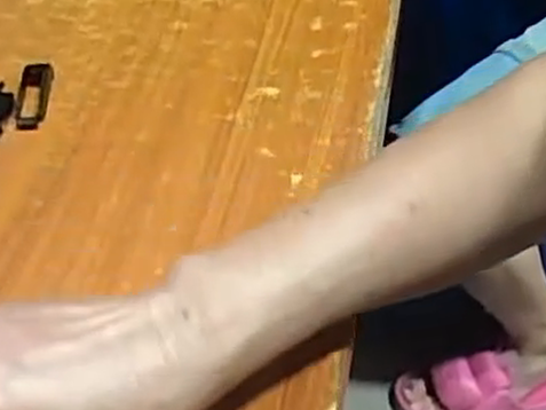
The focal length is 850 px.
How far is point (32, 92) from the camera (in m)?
0.529
